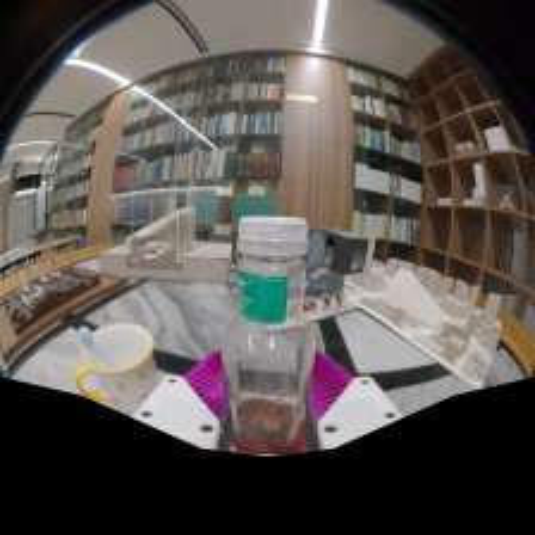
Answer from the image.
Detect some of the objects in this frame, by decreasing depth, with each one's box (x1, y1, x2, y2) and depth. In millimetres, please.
book: [220, 196, 232, 225], 2058 mm
book: [234, 153, 246, 177], 1965 mm
book: [258, 153, 270, 177], 1951 mm
book: [225, 150, 236, 177], 1949 mm
book: [265, 153, 279, 177], 1933 mm
wooden bookshelf: [110, 50, 287, 241], 1838 mm
white architectural model: [98, 205, 232, 282], 663 mm
white yellow mug: [74, 322, 158, 416], 200 mm

